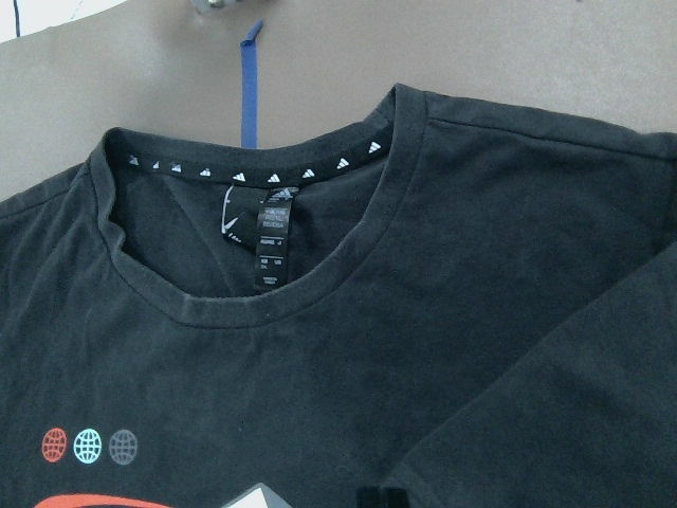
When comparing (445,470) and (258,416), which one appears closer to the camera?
(445,470)

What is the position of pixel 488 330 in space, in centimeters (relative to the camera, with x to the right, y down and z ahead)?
(6.6, 3.5, 21.9)

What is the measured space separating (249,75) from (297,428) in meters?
0.202

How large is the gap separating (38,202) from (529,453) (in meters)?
0.315

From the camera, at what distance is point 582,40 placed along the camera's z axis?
0.802ft

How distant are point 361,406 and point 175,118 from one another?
0.204 m

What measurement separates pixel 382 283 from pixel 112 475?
0.174 metres

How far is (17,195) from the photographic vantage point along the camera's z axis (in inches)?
12.58

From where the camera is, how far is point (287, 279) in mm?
253

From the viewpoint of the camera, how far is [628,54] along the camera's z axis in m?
0.237

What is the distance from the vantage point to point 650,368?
19.2 centimetres

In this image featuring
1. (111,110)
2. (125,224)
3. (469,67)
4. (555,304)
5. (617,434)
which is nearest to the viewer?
(617,434)

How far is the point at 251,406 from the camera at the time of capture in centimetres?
24.1

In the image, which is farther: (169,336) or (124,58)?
(124,58)

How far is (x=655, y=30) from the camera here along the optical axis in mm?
236

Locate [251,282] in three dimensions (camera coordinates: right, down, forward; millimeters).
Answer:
(-46, 15, 254)

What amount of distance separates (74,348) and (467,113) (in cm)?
25.1

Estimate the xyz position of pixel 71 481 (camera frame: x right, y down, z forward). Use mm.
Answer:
(-144, 122, 261)

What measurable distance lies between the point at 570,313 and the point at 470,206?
6.6 cm

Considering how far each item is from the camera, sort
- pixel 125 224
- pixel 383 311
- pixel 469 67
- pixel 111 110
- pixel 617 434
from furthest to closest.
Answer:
pixel 111 110 > pixel 125 224 > pixel 469 67 > pixel 383 311 > pixel 617 434

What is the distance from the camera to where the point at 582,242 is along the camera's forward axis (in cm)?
21.7

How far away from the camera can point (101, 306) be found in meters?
0.281

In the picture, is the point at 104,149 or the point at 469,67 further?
the point at 104,149
